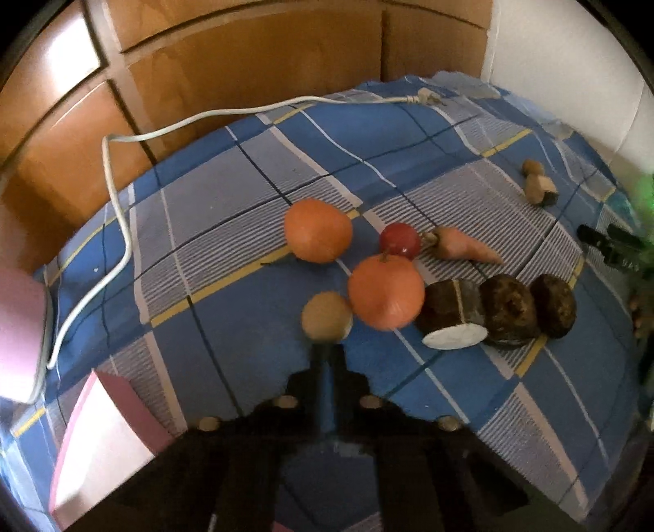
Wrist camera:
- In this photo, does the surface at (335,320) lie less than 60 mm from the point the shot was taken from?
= No
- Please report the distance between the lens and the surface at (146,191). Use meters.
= 0.207
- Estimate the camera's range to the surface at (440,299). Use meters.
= 0.108
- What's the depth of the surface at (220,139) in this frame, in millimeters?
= 231
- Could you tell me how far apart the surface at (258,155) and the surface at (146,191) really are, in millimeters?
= 129
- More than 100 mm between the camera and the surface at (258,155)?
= Yes
